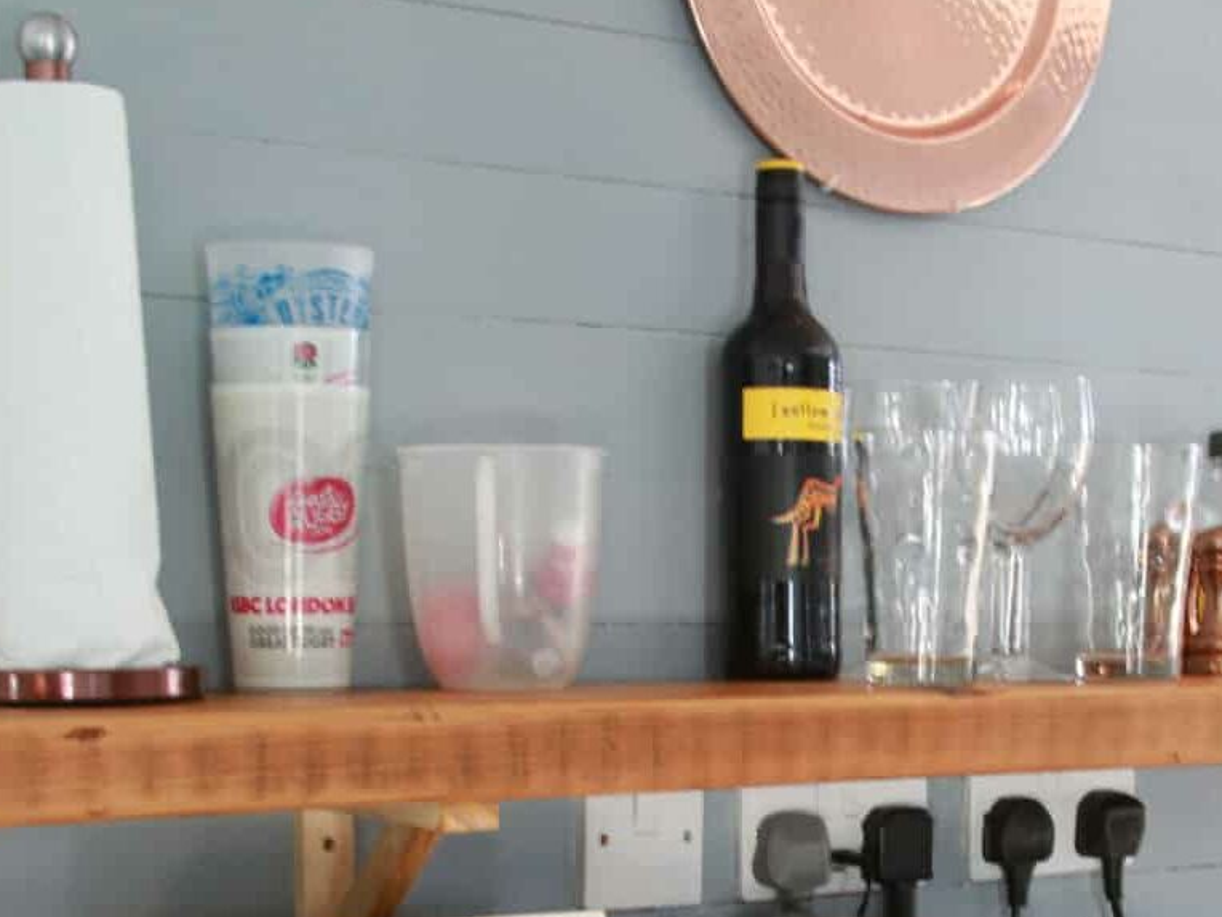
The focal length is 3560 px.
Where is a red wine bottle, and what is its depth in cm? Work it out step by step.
Location: (781, 458)
Edges: (781, 160), (786, 677)
Size in the image = √((786 − 781)² + (677 − 160)²) = 517 px
True size ≈ 30.1 cm
Distance = focal length × true size ÷ size in the image = 3560 × 30.1 ÷ 517 = 207.3 cm
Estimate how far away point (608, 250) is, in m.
2.067
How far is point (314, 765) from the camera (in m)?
1.725
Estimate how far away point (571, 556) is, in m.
1.921
